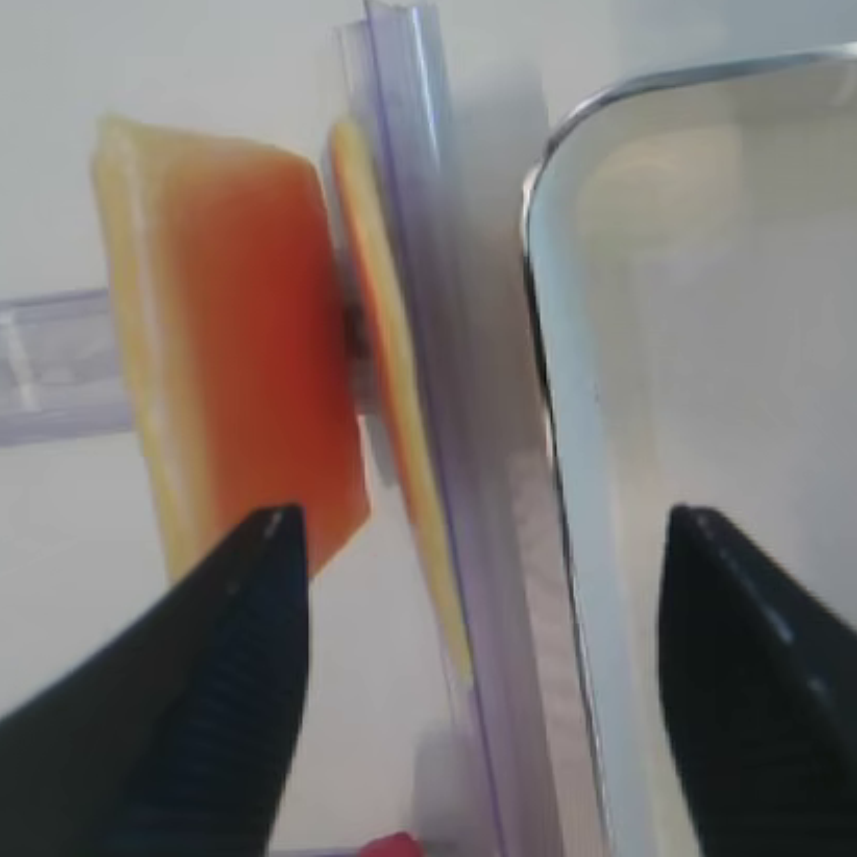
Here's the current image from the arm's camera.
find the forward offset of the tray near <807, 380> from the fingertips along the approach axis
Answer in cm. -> 10.0 cm.
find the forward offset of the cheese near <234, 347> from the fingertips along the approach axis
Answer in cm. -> 4.7 cm.
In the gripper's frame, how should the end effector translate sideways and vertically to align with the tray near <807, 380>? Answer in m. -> Right: 0.073 m, down: 0.026 m.
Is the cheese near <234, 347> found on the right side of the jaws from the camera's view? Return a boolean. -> False
